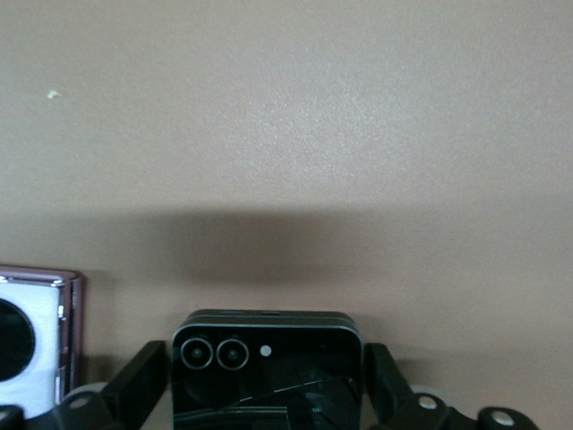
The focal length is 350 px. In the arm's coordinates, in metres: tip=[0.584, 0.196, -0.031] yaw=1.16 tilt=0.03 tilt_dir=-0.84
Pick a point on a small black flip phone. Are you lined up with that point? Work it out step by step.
Small black flip phone: pixel (269, 375)
Where the gripper would land: (267, 350)
Gap right in the image: about 0.003 m
Gap up in the image: about 0.008 m (measured in the arm's xy plane; from this camera angle, the point appears below the landing spot)
Image right, in the arm's axes = (cos(yaw), sin(yaw)) = (cos(1.16), sin(1.16)) = (0.399, 0.917)
Image up, in the arm's axes = (-sin(yaw), cos(yaw)) = (-0.917, 0.399)
Move = gap right * image right + gap up * image up = 0.003 * (0.399, 0.917) + 0.008 * (-0.917, 0.399) = (-0.006, 0.006) m
Target = tip + move = (0.584, 0.196) + (-0.006, 0.006) = (0.578, 0.202) m
Distance to move = sqrt((-0.006)^2 + 0.006^2) = 0.008 m
Lined up (within 0.02 m)? 0.008 < 0.02, so yes
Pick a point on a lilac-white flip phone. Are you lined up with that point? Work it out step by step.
Lilac-white flip phone: pixel (31, 331)
Where the gripper would land: (267, 350)
Gap right in the image: about -0.082 m
Gap up in the image: about 0.028 m
Image right, in the arm's axes = (cos(yaw), sin(yaw)) = (cos(1.16), sin(1.16)) = (0.399, 0.917)
Image up, in the arm's axes = (-sin(yaw), cos(yaw)) = (-0.917, 0.399)
Move = gap right * image right + gap up * image up = -0.082 * (0.399, 0.917) + 0.028 * (-0.917, 0.399) = (-0.058, -0.064) m
Target = tip + move = (0.584, 0.196) + (-0.058, -0.064) = (0.526, 0.132) m
Distance to move = sqrt((-0.058)^2 + (-0.064)^2) = 0.086 m
Lined up (within 0.02 m)? 0.086 >= 0.02, so no
